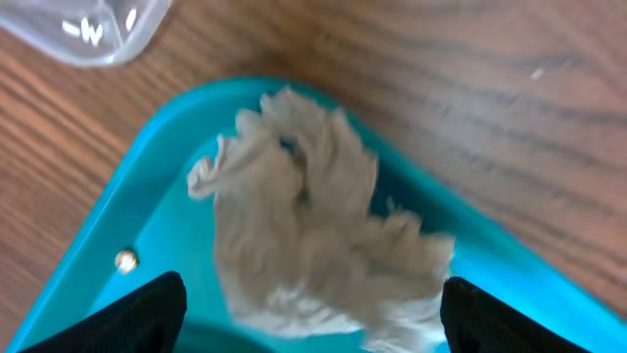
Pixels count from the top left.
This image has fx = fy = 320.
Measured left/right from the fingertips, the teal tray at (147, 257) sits 2.7 inches left.
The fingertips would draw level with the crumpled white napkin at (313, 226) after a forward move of 0.6 inches.
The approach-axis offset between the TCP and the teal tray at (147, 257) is 1.2 inches.
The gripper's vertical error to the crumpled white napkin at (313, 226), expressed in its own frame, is 0.5 inches up.
